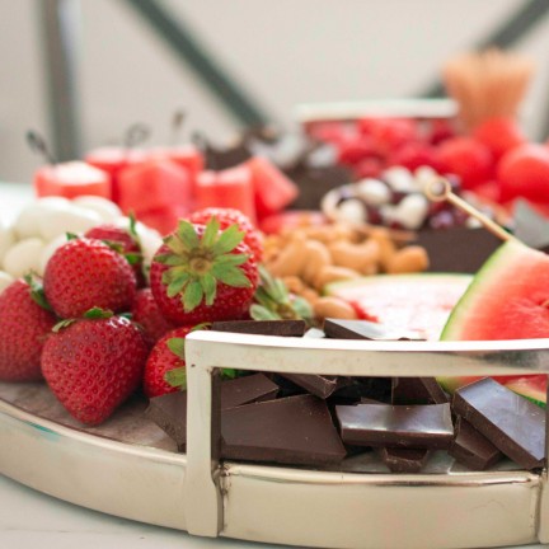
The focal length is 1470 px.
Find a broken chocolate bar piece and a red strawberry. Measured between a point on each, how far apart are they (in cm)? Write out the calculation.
Broken chocolate bar piece: at (228, 399), depth ≈ 42.2 cm
Red strawberry: at (94, 364), depth ≈ 43.9 cm
Offset across the image ≈ 4.3 cm
Depth offset = 43.9 - 42.2 = 1.7 cm
Distance = √(offset across the image² + depth offset²) = √(4.3² + 1.7²) = 4.6 cm
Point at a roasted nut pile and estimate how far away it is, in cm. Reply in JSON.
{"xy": [337, 261], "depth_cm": 58.2}
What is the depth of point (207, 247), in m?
0.450
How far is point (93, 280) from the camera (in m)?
0.456
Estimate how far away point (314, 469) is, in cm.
41.2
